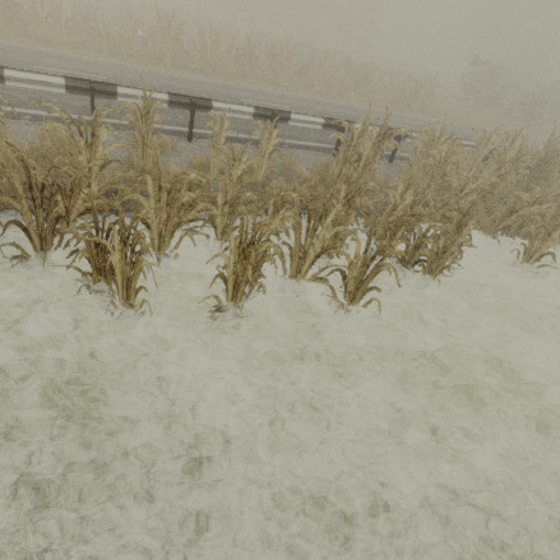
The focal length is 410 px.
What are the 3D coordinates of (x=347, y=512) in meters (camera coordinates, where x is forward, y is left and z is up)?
(3.81, -0.65, -2.23)

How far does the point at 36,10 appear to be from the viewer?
53.0ft

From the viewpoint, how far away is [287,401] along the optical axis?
4.80 metres

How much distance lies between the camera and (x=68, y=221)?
5.63 metres

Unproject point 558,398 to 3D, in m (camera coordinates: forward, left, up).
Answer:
(6.03, -4.16, -1.79)

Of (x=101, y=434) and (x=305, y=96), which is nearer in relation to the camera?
(x=101, y=434)

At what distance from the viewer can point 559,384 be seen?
6.34m

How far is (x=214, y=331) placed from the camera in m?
5.55

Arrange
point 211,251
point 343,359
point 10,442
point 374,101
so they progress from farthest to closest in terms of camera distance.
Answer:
point 374,101 → point 211,251 → point 343,359 → point 10,442

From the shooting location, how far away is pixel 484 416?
5349mm

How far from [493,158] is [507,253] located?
8.87 ft

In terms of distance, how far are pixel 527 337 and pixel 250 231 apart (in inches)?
211

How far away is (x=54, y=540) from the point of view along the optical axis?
3087 mm

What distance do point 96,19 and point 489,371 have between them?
20.2 m

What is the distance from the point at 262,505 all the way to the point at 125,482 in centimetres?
125

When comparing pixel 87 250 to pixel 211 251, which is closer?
pixel 87 250

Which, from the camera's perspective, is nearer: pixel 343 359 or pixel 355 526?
pixel 355 526

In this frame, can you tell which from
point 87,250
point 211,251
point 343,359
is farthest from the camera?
point 211,251

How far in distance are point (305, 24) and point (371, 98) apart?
34690mm

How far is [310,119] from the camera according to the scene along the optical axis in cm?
1068

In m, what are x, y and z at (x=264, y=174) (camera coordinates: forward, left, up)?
(8.27, 0.31, 2.09)

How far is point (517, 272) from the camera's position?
346 inches

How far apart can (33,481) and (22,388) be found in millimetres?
1089
